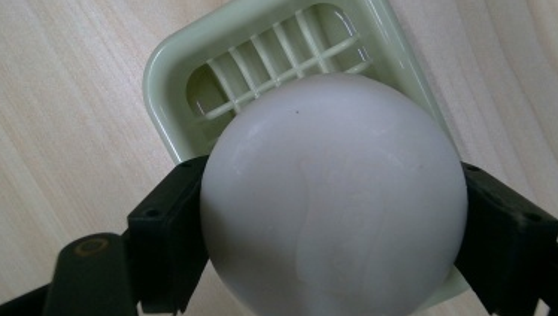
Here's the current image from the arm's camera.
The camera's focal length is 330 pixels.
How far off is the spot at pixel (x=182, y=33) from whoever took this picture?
10.2 cm
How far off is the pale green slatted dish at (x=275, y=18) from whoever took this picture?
10.4 cm
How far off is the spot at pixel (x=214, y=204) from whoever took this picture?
7.4 cm
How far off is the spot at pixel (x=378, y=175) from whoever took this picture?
6.6 cm
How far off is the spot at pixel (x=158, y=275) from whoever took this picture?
7.0 cm
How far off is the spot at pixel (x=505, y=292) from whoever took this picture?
6.7 cm
